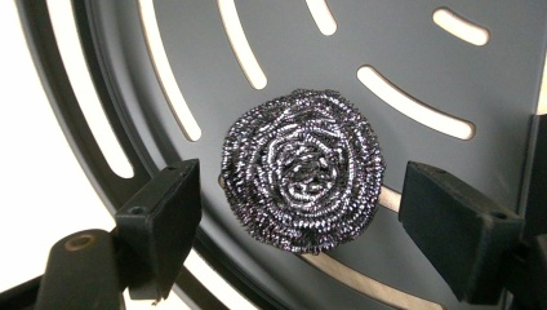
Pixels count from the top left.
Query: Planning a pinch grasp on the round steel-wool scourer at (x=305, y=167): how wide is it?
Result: 56 mm
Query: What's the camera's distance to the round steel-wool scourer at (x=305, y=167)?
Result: 93 mm
